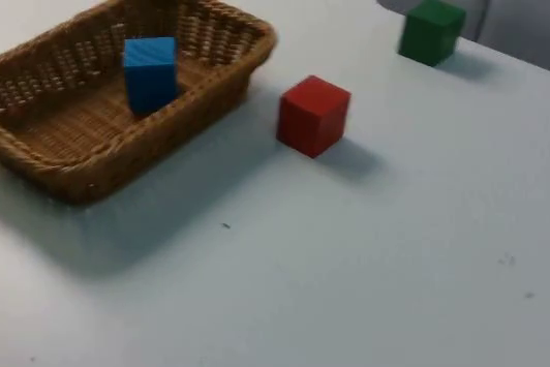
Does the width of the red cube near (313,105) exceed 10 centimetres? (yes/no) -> No.
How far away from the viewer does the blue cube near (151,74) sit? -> 61.1 centimetres.
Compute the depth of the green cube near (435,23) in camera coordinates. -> 68.3 centimetres.
